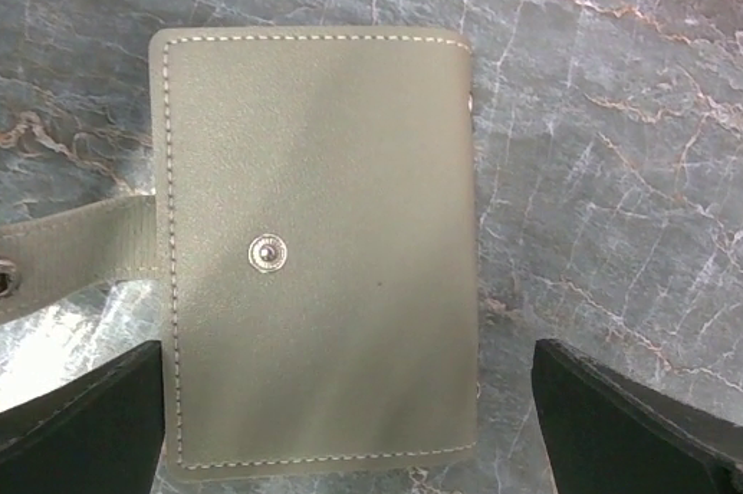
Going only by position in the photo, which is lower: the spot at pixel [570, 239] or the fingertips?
the fingertips
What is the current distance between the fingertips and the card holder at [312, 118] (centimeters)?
5.6 cm
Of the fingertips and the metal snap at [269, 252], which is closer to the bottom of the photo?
the fingertips
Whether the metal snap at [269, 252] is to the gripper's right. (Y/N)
N
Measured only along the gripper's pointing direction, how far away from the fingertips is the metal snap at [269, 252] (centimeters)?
1.5 cm
